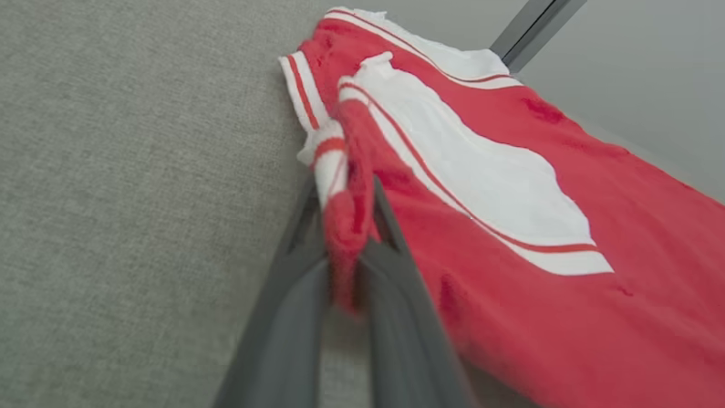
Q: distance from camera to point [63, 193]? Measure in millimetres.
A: 140 millimetres
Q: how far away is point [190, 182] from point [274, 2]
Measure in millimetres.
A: 151 millimetres
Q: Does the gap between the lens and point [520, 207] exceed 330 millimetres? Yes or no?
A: no
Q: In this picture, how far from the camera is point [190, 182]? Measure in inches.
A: 6.4 inches
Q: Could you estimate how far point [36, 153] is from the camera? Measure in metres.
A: 0.143 metres
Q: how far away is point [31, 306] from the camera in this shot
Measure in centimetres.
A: 12.0 centimetres
